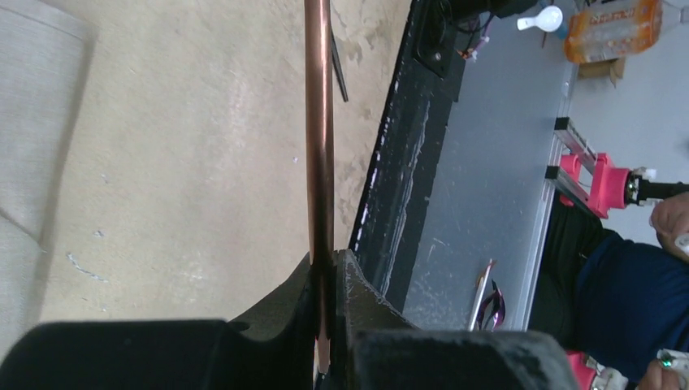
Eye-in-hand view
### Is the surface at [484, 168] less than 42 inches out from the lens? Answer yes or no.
Yes

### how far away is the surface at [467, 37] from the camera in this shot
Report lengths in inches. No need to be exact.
20

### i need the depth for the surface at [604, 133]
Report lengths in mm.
2140

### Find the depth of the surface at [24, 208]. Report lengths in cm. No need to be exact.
19

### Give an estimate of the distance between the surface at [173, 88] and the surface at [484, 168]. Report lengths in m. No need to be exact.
0.47

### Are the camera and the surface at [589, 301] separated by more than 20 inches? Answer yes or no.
Yes

